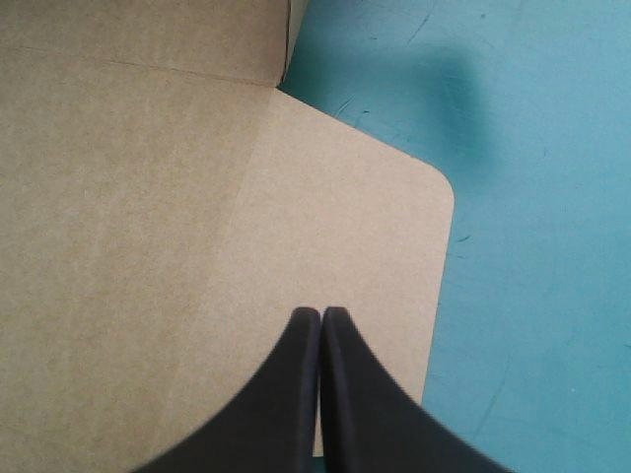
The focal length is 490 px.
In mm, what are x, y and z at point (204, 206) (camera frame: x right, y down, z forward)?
(-57, -4, 253)

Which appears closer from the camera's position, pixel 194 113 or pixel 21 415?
pixel 21 415

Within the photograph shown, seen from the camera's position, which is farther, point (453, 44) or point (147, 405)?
point (453, 44)

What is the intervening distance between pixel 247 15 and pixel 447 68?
128mm

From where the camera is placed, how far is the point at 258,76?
28.8cm

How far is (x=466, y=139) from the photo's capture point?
0.28 metres

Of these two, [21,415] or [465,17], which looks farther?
[465,17]

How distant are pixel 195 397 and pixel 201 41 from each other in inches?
8.02

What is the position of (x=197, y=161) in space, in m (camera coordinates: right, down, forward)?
(-0.063, -0.028, 0.264)

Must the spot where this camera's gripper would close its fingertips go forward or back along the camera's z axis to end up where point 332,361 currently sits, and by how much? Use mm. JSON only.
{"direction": "back", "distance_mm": 30}

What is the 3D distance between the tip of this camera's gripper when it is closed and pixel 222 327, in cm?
11.7

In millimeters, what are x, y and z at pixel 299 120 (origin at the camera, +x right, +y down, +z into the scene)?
(-9, -53, 275)

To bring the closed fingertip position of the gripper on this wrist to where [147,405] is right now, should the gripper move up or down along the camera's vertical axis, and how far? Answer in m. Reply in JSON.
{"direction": "down", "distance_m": 0.052}

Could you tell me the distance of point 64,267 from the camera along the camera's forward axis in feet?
0.78

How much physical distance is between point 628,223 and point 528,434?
12.2 centimetres

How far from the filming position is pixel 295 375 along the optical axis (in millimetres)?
86

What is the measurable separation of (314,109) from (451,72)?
0.09 meters

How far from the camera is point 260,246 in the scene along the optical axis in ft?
0.80

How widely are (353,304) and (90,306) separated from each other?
12.4cm

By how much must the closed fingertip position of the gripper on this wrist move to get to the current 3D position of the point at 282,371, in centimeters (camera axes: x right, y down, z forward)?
(-0.7, -0.4, -3.5)

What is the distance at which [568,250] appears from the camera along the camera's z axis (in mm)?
250

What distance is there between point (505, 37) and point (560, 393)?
0.21 meters

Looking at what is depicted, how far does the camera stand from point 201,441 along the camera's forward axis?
6.5cm

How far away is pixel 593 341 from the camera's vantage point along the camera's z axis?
0.759 ft

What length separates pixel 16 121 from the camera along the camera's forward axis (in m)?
0.27
